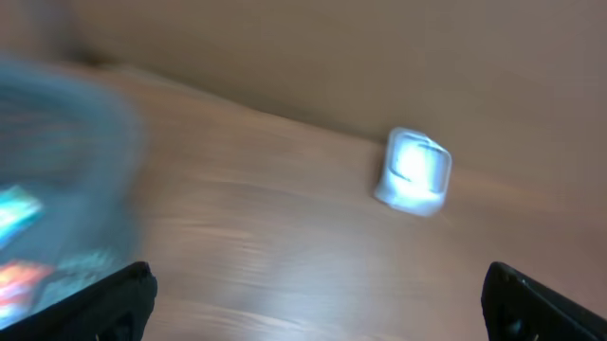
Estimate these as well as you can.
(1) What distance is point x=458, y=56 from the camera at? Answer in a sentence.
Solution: It's about 465mm away.
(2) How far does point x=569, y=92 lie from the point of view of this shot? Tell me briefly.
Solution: Around 475mm.
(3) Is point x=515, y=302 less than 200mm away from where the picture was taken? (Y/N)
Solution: Y
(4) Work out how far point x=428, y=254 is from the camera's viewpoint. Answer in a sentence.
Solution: It's 576mm away.
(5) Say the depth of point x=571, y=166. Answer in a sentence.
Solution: Point x=571, y=166 sits about 616mm away.
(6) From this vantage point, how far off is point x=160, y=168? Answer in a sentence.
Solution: Point x=160, y=168 sits about 543mm away.
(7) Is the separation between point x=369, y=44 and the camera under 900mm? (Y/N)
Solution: Y
